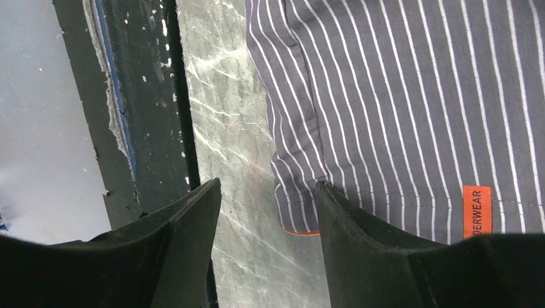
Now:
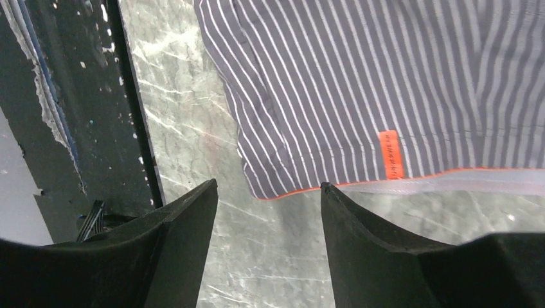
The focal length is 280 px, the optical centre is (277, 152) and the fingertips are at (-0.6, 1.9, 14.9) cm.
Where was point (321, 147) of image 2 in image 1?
[375, 189]
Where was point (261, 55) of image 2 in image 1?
[314, 61]
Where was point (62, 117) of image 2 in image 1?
[126, 127]
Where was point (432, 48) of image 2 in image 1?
out of view
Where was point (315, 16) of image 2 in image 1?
[392, 13]
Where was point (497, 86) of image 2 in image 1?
out of view
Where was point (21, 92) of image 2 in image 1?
[97, 101]
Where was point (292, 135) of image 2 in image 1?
[337, 166]
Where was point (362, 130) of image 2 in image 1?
[438, 178]
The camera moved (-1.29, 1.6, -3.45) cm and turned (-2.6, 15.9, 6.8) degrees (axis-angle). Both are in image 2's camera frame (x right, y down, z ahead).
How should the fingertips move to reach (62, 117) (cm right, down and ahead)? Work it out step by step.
Same point in image 1: (126, 127)
Lens distortion: small
Without the rotation = (126, 127) rotated by (2.6, -15.9, -6.8) degrees = (0, 135)
Shift in x = 0 - 62 = -62 px
Pixels from centre = 0 - 277 = -277 px
Depth = (focal length * move right - pixels from centre * move ahead) / shift = (280 * (-1.29) - (-277) * (-3.45)) / (-62) = (-361.2 - 955.65) / (-62) = -1316.85 / (-62) = 21.2 cm
Right of the camera: about -16.5 cm
Down from the camera: about -2.7 cm
From the fingertips = (right, down, depth) - fingertips = (-16.5, -2.7, 21.2) - (-0.6, 1.9, 14.9) = (-15.9, -4.6, 6.3) cm
Between the fingers? no
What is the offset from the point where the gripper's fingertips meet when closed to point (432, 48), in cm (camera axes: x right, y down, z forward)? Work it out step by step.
Same point in image 1: out of view, so can't triangulate
Estimated depth: about 15.1 cm
Right of the camera = (x - centre x) * depth / focal length = (432 - 277) * 15.1 / 280 = 8.4 cm
Down from the camera = (y - centre y) * depth / focal length = (48 - 152) * 15.1 / 280 = -5.6 cm
From the fingertips = (right, down, depth) - fingertips = (8.4, -5.6, 15.1) - (-0.6, 1.9, 14.9) = (9.0, -7.5, 0.2) cm
Between the fingers? no
